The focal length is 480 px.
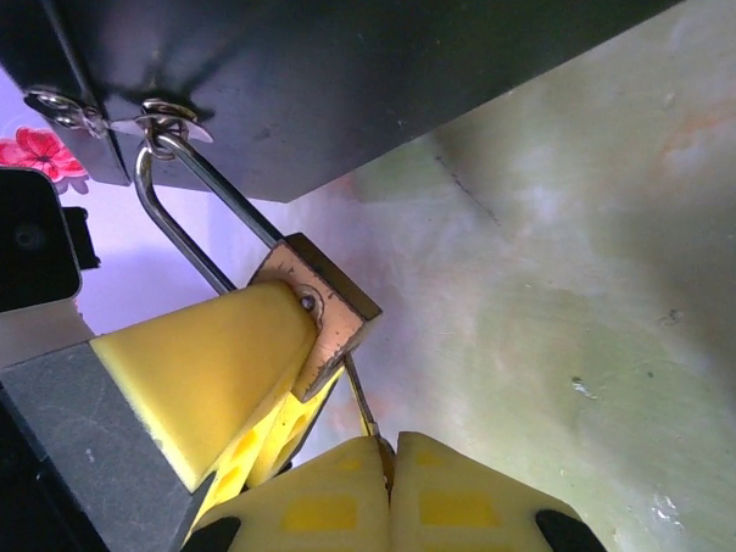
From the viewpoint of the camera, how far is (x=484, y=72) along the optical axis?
9.1cm

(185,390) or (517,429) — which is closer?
(185,390)

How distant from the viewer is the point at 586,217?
93mm

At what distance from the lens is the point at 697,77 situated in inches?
2.86

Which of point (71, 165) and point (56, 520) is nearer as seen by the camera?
point (56, 520)

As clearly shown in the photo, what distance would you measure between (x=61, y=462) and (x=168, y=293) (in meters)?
0.62

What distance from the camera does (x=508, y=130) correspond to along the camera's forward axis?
114 millimetres

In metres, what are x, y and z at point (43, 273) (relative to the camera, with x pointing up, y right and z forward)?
(0.001, -0.099, 0.145)

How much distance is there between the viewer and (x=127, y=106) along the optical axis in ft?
0.35

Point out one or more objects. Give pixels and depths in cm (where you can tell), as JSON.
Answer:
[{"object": "padlock", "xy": [319, 313], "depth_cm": 9.8}, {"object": "key", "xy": [358, 400]}]

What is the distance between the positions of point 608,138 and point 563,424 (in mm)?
60

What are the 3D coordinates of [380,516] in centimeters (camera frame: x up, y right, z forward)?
(-3.2, 0.2, 6.3)

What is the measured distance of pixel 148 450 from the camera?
3.51 inches

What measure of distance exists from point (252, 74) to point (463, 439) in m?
0.11

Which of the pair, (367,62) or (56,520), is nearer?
(367,62)

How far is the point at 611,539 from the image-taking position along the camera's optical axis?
9.0 cm

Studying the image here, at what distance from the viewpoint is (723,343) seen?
0.07 m
